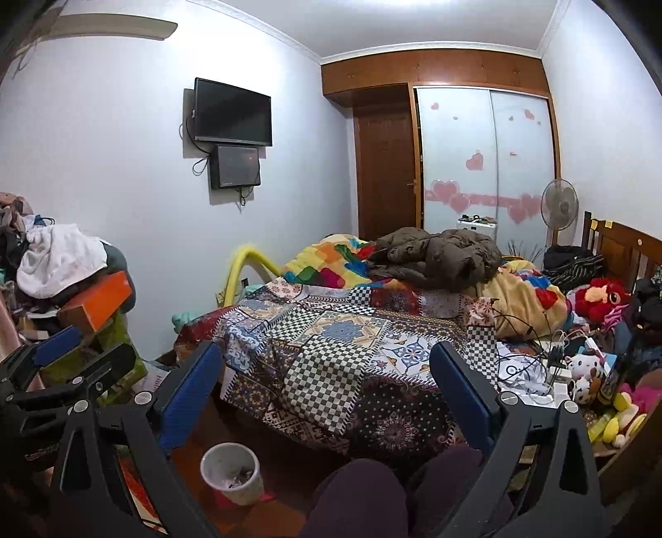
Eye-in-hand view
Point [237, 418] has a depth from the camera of 0.96 metres.
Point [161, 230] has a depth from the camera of 1.21 metres.
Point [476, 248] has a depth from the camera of 0.88 metres.
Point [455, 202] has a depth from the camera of 2.23 metres.
